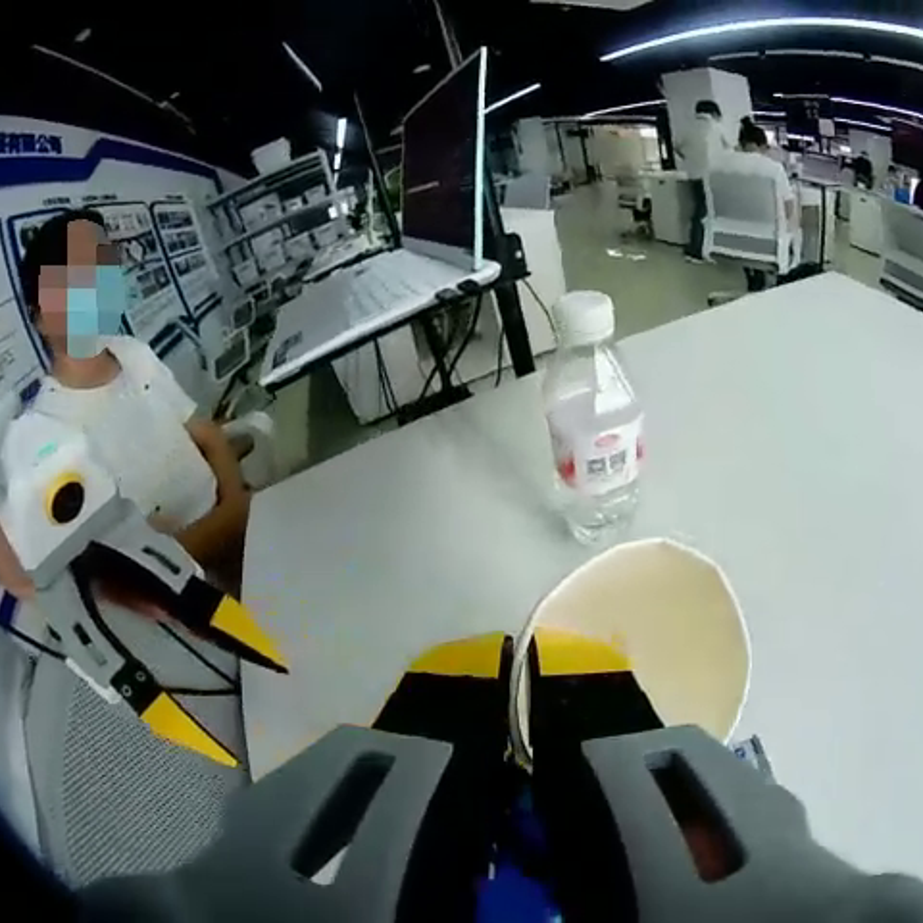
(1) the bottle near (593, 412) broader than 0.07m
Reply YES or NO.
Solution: NO
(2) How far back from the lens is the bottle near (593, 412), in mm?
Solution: 211mm
